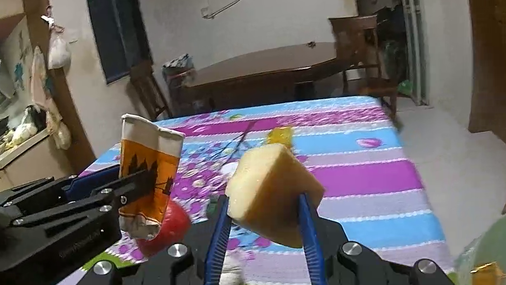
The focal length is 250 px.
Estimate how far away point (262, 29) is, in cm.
211.1
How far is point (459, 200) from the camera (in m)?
1.017
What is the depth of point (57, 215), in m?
0.094
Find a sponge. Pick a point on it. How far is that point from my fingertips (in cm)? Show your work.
Where the fingertips would meet: at (268, 211), depth ≈ 12.9 cm
Sponge: at (267, 184), depth ≈ 11.2 cm
Forward = object depth − fingertip depth = 11.2 − 12.9 = -1.7 cm
Right of the fingertips ≈ -0.1 cm
Down from the fingertips ≈ -1.8 cm
Straight-line distance = √(forward² + right² + down²) = √((-1.7)² + (-0.1)² + (-1.8)²) = 2.5 cm
